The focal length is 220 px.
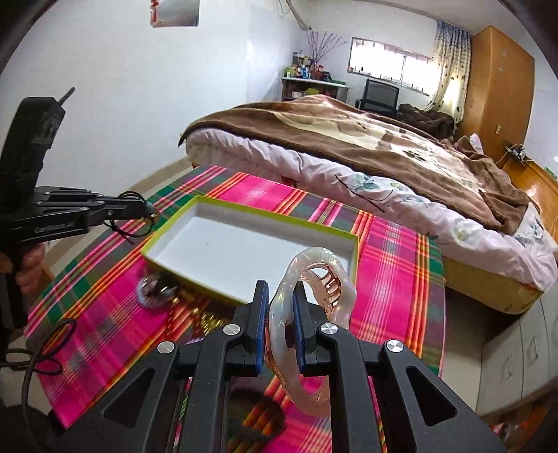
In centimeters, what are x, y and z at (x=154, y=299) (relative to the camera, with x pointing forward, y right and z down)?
(22.5, -15.2, 8.1)

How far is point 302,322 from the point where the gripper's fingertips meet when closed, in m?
0.047

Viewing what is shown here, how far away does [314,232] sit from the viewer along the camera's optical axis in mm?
319

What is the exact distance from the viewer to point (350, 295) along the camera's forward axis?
0.109 meters

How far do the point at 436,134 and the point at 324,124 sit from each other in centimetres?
167.9

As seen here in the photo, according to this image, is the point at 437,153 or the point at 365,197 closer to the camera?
the point at 365,197

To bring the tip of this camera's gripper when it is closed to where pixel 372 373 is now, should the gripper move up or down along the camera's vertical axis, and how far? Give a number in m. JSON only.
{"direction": "down", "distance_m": 0.017}

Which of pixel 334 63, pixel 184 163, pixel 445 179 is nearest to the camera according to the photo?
pixel 445 179

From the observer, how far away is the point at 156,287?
22.3 cm

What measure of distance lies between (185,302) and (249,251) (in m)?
0.119

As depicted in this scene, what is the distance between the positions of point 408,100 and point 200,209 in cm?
278.6

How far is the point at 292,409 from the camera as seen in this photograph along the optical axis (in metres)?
0.159

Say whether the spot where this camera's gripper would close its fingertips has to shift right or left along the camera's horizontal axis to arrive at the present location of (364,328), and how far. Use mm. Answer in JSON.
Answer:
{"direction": "right", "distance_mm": 106}

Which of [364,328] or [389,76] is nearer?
[364,328]

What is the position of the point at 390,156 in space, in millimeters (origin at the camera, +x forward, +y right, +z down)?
(793, 486, -333)

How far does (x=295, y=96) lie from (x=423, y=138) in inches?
64.03

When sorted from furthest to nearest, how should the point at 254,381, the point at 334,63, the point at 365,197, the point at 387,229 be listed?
the point at 334,63 → the point at 365,197 → the point at 387,229 → the point at 254,381

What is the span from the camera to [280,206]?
1.305ft

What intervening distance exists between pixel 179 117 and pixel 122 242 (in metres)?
1.434

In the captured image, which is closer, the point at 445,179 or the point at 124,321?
the point at 124,321

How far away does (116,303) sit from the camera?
0.223 m

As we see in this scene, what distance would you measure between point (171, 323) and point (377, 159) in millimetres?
860

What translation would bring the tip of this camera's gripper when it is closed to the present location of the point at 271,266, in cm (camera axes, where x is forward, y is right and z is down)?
(16.3, -0.9, 0.7)

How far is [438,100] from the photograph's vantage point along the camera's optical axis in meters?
1.615

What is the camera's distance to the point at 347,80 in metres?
2.122

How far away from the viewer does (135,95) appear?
0.919 meters

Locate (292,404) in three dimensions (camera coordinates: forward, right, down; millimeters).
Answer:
(163, 15, 170)
